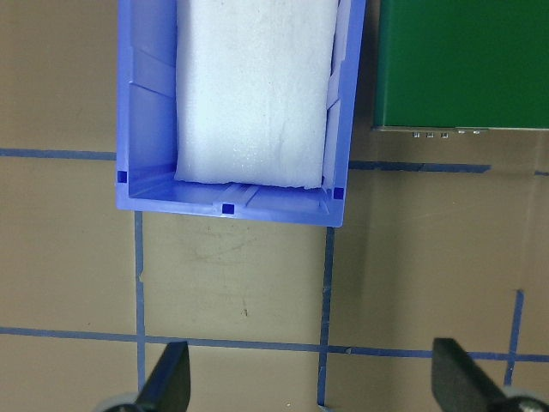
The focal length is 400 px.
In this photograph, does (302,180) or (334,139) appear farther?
(302,180)

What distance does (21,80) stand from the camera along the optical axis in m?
0.476

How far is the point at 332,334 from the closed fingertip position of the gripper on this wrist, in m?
0.371

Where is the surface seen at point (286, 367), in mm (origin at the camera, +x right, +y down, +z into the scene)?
(12, 210, 521)

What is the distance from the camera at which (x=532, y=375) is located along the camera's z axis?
510mm

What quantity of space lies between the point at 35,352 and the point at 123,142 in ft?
1.209

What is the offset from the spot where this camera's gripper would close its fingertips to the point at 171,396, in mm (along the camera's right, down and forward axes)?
(-45, 1, -37)

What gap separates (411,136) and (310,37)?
16.2 centimetres

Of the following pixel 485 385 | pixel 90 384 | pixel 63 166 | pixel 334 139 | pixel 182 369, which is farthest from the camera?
pixel 90 384

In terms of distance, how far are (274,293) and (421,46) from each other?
0.325 meters

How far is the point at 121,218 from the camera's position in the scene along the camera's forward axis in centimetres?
49.8

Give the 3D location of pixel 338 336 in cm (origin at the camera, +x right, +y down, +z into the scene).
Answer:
(7.9, 16.6, 51.1)

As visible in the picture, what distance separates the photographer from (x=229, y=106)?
1.440ft

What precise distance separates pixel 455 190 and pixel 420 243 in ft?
0.249

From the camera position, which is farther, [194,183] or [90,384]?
[90,384]

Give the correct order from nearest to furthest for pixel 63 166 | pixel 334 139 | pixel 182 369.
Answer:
pixel 182 369 < pixel 334 139 < pixel 63 166

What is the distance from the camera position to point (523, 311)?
0.496 m

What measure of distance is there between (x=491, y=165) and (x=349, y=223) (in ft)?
0.590

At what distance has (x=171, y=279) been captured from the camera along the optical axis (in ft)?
1.668

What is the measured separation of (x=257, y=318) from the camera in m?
0.512

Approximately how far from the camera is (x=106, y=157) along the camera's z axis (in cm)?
48.7

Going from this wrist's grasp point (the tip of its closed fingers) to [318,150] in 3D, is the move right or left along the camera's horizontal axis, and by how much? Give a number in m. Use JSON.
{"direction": "right", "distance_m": 0.034}

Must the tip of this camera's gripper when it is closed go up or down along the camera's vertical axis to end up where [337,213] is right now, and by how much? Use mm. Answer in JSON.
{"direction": "up", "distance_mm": 52}

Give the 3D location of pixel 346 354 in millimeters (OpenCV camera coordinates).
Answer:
(90, 191, 515)

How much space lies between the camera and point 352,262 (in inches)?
19.49

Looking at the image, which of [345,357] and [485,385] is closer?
[485,385]

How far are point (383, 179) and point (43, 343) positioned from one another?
0.493 meters
